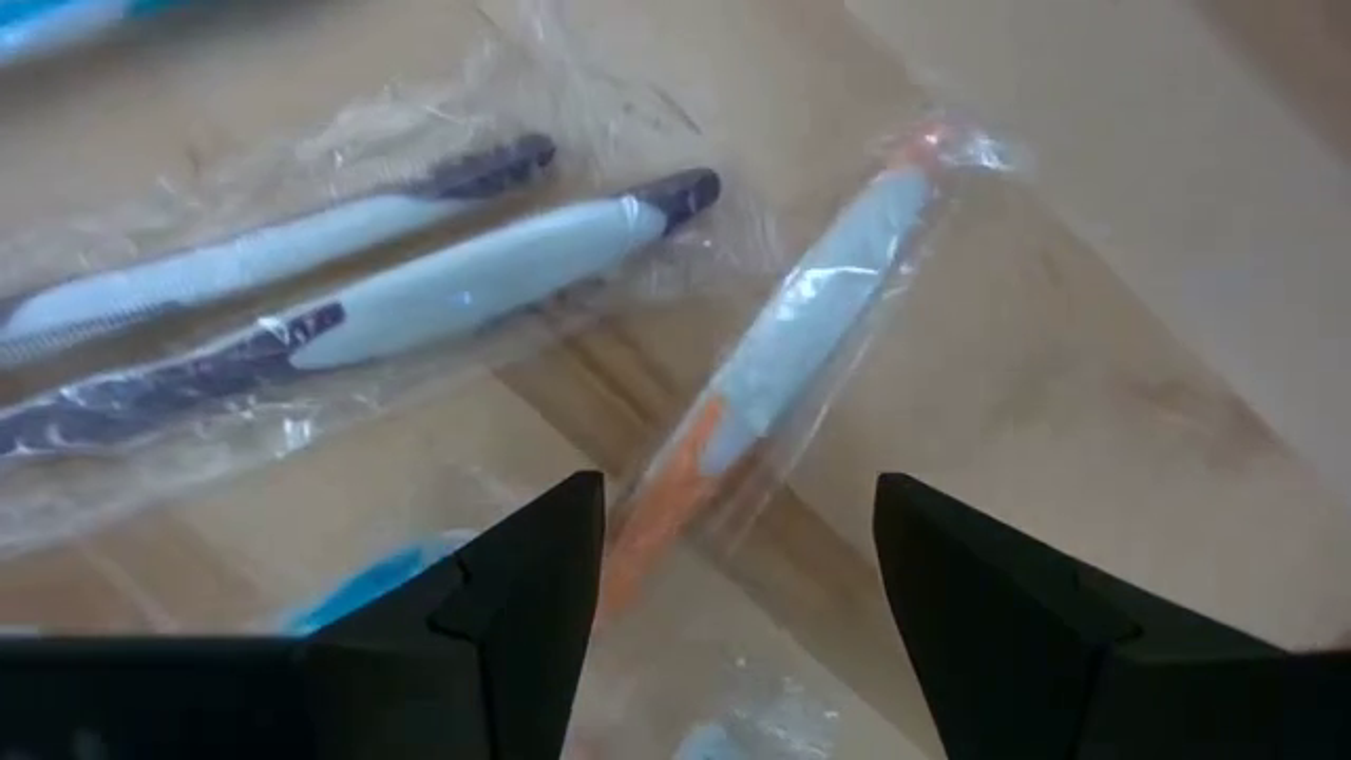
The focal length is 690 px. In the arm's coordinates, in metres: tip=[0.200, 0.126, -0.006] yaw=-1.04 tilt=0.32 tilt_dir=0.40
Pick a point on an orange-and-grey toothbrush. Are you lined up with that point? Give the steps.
Orange-and-grey toothbrush: pixel (786, 391)
Where the gripper would land: (735, 488)
Gap right in the image ≈ 0.009 m
Gap up in the image ≈ 0.017 m
Image right, in the arm's axes = (cos(yaw), sin(yaw)) = (cos(-1.04), sin(-1.04)) = (0.506, -0.862)
Image up, in the arm's axes = (-sin(yaw), cos(yaw)) = (0.862, 0.506)
Move = gap right × image right + gap up × image up = 0.009 × (0.506, -0.862) + 0.017 × (0.862, 0.506) = (0.019, 0.001) m
New position = tip + move = (0.200, 0.126) + (0.019, 0.001) = (0.219, 0.127) m
Length of the move = √(0.019² + 0.001²) = 0.019 m
Lined up (within 0.02 m)? 0.019 < 0.02, so yes
